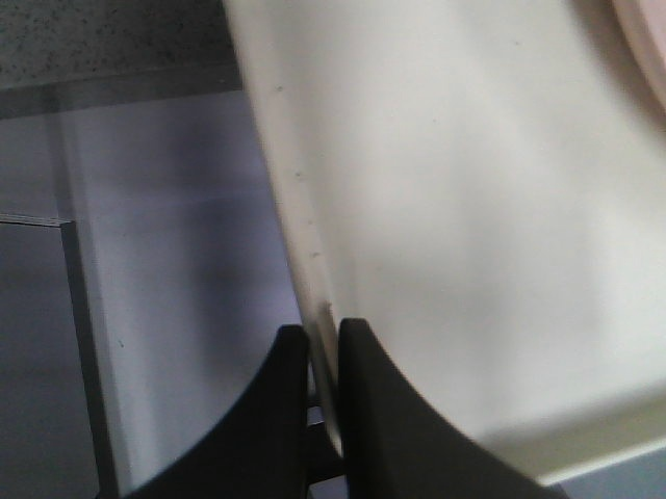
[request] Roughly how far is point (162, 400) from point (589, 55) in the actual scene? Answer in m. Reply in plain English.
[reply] Close to 0.968 m.
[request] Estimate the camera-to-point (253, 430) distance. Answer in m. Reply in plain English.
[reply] The camera is 0.074 m from point (253, 430).
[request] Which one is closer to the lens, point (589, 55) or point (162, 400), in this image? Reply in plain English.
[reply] Going with point (589, 55).
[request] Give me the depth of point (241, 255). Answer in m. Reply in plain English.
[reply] 0.952 m, roughly.
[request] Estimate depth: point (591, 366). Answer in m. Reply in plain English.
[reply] It's about 0.149 m away.
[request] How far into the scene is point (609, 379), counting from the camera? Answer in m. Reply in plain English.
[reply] 0.148 m.
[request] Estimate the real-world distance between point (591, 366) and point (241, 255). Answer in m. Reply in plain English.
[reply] About 0.834 m, straight-line.
